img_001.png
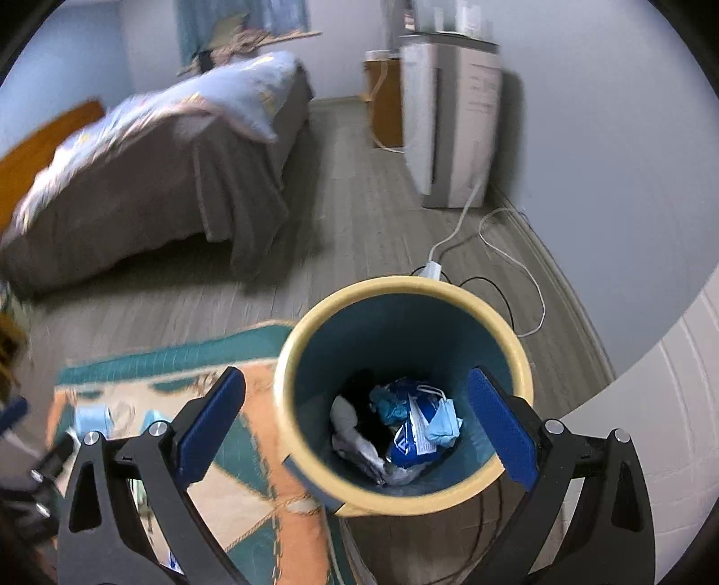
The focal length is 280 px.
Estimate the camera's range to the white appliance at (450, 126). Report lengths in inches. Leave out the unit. 26.9
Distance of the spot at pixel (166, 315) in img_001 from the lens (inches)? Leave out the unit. 26.6
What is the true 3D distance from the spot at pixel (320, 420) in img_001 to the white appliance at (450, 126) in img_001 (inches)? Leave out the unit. 32.2
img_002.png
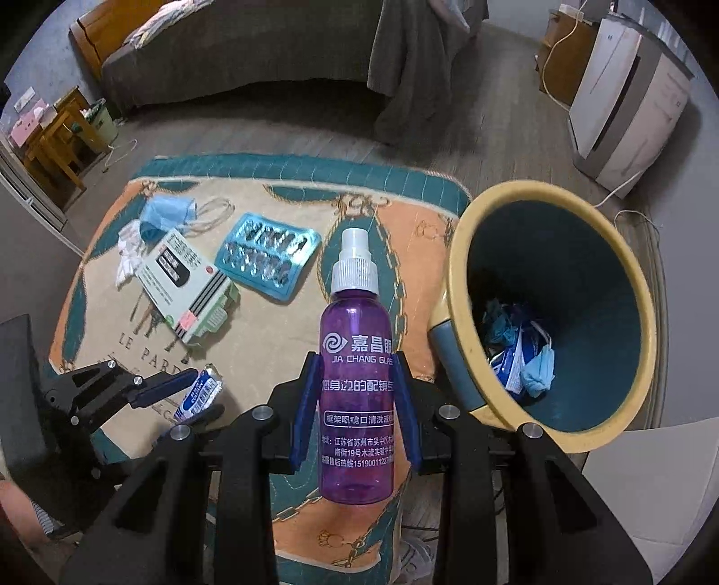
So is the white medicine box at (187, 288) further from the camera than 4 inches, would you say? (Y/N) Y
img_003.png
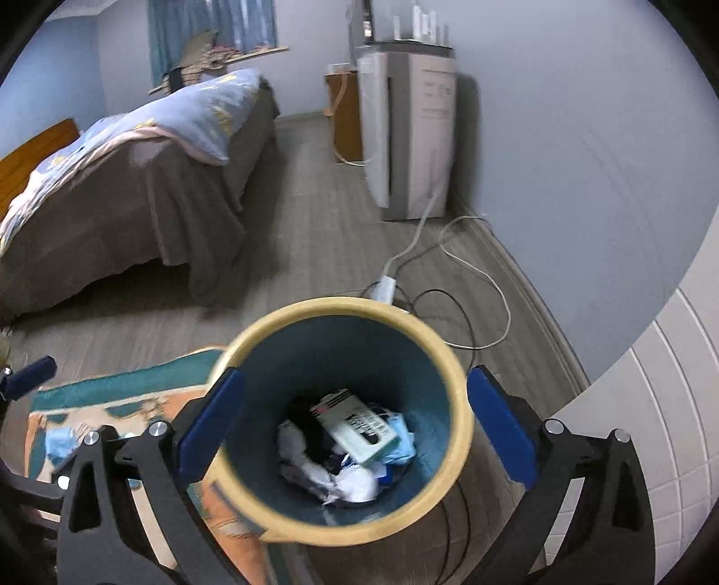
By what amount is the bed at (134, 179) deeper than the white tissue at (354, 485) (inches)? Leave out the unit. 6.4
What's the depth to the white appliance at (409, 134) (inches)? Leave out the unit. 27.9
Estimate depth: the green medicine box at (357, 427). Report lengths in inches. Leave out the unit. 14.4
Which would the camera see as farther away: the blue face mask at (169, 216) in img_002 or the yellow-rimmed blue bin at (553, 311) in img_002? yellow-rimmed blue bin
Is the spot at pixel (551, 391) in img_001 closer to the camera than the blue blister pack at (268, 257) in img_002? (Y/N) N
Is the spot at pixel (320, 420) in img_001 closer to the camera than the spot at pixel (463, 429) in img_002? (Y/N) N
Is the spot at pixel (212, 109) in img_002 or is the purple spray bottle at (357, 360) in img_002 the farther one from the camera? spot at pixel (212, 109) in img_002
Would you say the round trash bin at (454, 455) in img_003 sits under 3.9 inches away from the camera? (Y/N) N
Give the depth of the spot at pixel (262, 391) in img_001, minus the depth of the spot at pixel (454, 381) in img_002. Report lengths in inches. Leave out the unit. 4.0
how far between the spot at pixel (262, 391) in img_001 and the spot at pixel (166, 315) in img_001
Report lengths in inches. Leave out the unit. 24.0
